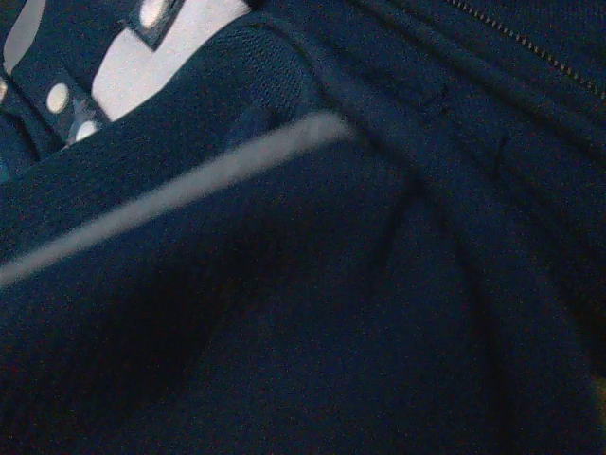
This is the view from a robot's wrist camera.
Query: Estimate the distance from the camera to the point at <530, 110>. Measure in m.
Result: Approx. 0.134 m
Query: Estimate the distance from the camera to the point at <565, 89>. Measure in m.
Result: Approx. 0.127 m
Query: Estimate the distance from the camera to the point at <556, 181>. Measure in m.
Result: Approx. 0.126 m
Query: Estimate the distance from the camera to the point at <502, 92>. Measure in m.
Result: Approx. 0.141 m
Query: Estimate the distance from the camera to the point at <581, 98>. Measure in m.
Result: Approx. 0.124 m
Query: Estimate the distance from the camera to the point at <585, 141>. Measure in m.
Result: Approx. 0.122 m
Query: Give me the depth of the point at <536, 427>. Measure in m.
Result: Approx. 0.066 m
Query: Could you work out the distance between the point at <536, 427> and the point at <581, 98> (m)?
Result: Approx. 0.112 m
